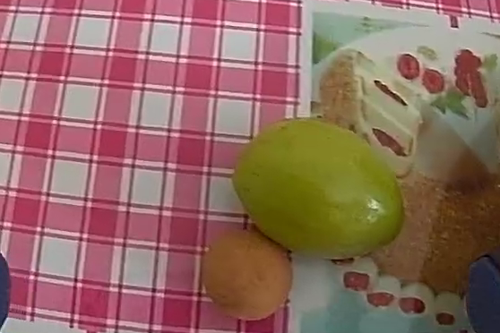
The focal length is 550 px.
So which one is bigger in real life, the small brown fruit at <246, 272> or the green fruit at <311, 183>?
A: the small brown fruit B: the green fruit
B: the green fruit
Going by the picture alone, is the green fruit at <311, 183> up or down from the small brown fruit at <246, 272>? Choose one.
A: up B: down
A: up
